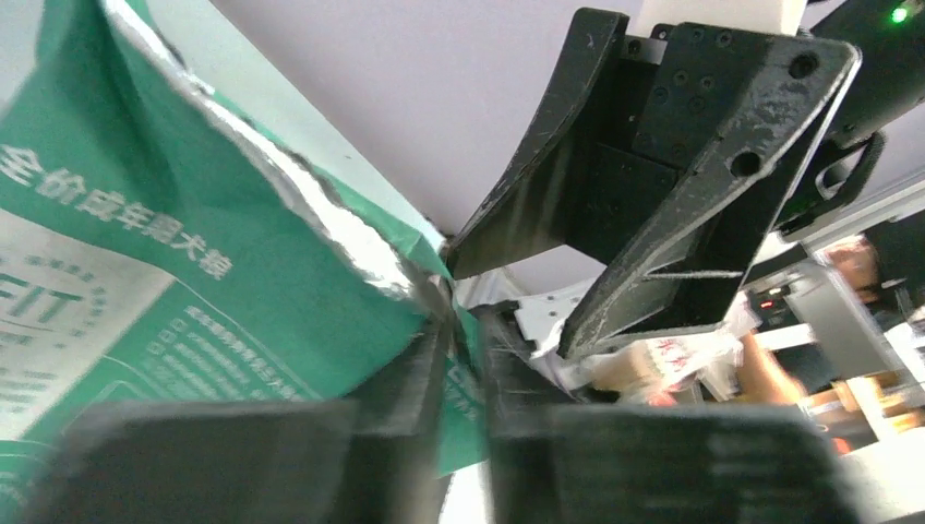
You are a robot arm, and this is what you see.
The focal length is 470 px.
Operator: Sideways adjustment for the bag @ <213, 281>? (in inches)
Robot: left: 3.0 in
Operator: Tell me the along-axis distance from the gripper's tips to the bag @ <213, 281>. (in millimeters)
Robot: approx. 7 mm
